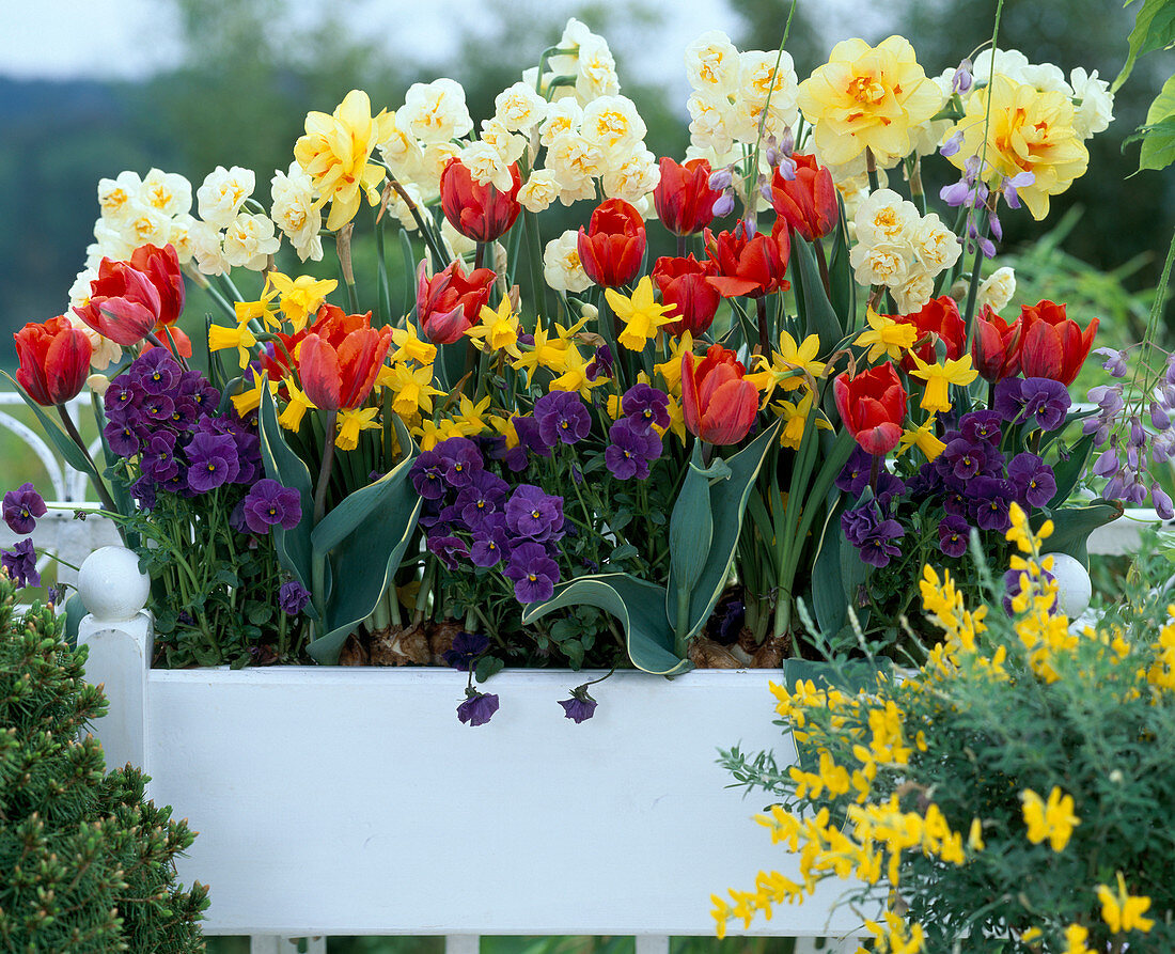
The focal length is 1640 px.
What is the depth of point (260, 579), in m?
1.200
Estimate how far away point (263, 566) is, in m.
1.188
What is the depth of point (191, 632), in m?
1.176
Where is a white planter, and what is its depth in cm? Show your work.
Pixel: (453, 793)
Edge pixels: (112, 757), (841, 887)
Size in pixels = √((841 - 112)² + (887 - 757)²) = 741 px
Real size ≈ 52.0 cm
Depth = focal length × real size / size in pixels = 1640 × 52.0 / 741 = 115.1 cm
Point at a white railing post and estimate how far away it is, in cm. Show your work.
Pixel: (118, 650)
Edge pixels: (108, 546), (127, 761)
Size in pixels = √((127 - 108)² + (761 - 546)²) = 216 px
Real size ≈ 14.8 cm
Depth = focal length × real size / size in pixels = 1640 × 14.8 / 216 = 112.4 cm
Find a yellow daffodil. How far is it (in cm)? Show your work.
Pixel: (344, 155)
Edge pixels: (331, 231), (355, 90)
Size in pixels = √((355 - 331)² + (231 - 90)²) = 143 px
Real size ≈ 10.1 cm
Depth = focal length × real size / size in pixels = 1640 × 10.1 / 143 = 115.8 cm
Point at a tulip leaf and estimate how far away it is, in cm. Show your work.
Pixel: (727, 525)
Edge pixels: (690, 637), (782, 419)
Size in pixels = √((782 - 690)² + (637 - 419)²) = 237 px
Real size ≈ 16.4 cm
Depth = focal length × real size / size in pixels = 1640 × 16.4 / 237 = 113.5 cm
